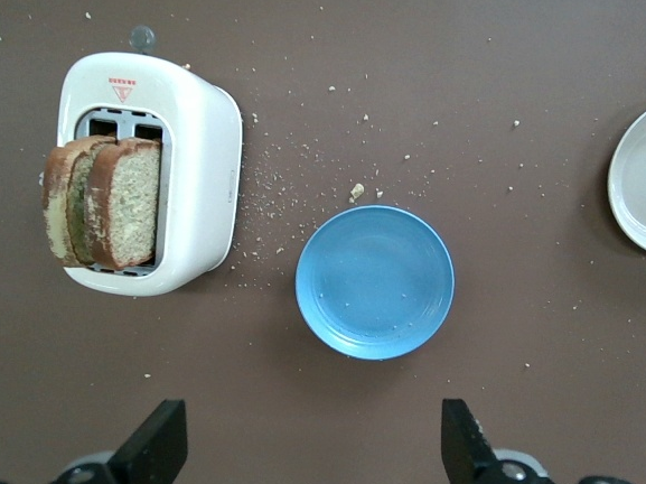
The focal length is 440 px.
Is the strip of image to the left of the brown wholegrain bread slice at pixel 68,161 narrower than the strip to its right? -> Yes
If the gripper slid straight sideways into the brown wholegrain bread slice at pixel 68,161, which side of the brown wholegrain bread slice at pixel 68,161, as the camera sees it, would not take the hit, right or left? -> Left
